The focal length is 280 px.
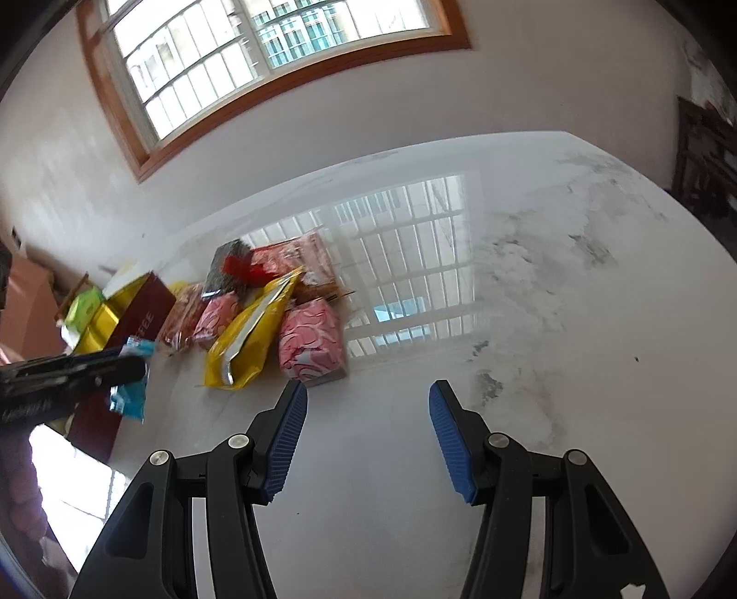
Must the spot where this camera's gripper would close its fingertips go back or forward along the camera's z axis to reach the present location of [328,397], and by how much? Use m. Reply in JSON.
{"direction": "forward", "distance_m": 0.025}

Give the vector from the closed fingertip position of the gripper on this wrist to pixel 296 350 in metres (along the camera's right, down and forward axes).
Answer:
(-0.039, -0.016, 0.021)

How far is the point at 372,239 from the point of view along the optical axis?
0.831 feet

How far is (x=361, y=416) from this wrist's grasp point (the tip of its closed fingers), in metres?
0.021

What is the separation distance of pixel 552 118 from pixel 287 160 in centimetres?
112.3

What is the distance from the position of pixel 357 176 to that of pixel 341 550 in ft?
1.433

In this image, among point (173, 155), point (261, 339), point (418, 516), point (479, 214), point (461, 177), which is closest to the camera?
point (418, 516)

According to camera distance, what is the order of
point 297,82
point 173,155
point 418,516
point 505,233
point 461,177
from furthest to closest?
point 173,155 > point 297,82 > point 461,177 > point 505,233 > point 418,516

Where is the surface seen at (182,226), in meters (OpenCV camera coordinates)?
(-0.893, -0.419, 1.120)

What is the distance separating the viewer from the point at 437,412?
103 mm

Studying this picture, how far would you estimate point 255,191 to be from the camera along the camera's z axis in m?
1.040

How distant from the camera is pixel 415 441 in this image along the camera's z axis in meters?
0.123

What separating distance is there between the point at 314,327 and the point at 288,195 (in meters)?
0.360

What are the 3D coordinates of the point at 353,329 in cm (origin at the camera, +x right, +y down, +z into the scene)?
(-0.9, 1.1, 18.4)

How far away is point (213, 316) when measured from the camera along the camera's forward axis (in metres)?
0.203

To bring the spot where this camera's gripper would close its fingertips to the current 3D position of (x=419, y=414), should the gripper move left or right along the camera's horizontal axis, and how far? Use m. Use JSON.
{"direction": "right", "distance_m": 0.025}

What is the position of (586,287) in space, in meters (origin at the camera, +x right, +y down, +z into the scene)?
(0.146, -0.017, 0.147)

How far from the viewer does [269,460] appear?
6.8cm

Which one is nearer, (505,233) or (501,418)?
(501,418)

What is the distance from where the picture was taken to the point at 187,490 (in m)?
0.057

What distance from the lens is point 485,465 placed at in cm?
6.6

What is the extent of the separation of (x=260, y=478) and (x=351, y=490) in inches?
2.65

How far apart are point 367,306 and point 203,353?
149 millimetres

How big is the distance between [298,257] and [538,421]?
0.197 meters

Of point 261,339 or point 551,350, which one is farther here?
point 261,339

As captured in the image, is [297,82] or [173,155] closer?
[297,82]

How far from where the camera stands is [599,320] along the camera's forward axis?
0.129 meters
